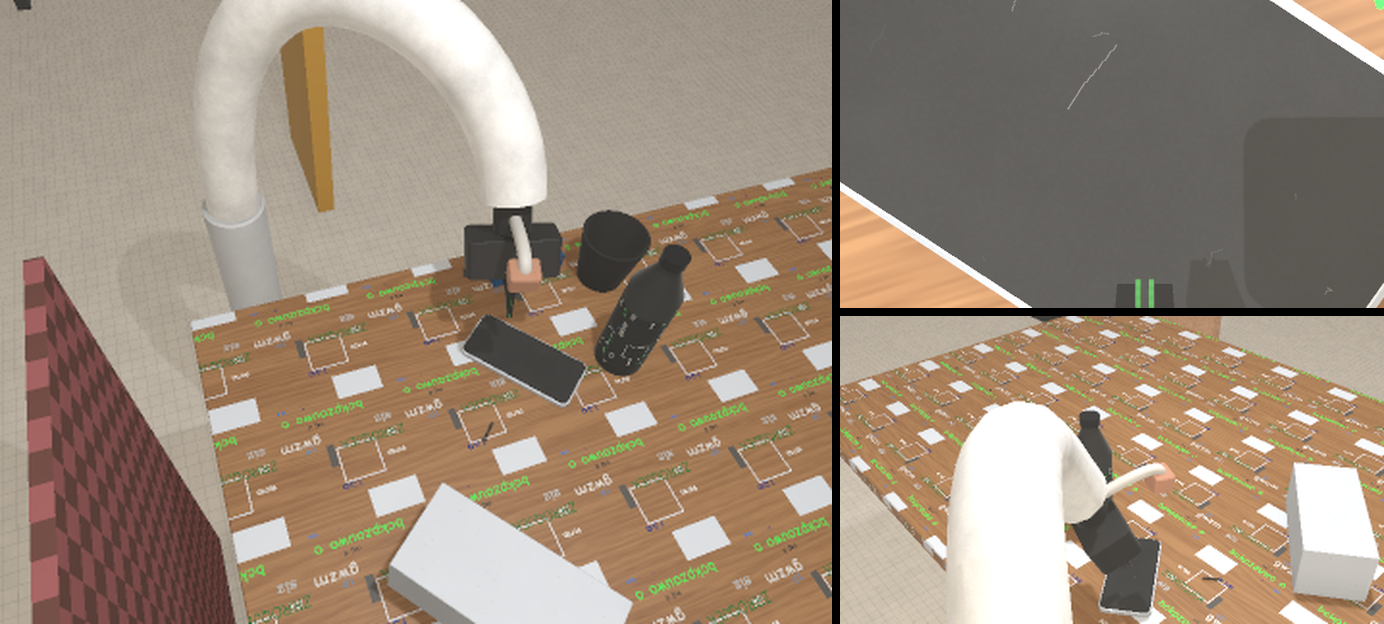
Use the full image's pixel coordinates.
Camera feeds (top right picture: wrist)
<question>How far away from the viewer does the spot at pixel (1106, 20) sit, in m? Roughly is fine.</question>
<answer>0.17 m</answer>
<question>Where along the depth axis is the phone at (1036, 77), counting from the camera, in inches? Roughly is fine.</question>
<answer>7 in</answer>
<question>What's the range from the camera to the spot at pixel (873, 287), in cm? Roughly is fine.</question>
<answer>20 cm</answer>
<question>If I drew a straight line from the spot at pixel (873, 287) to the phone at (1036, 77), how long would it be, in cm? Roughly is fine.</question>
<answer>5 cm</answer>
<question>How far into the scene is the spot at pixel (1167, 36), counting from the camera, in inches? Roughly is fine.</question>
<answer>7 in</answer>
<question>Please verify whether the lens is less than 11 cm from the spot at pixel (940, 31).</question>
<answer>no</answer>
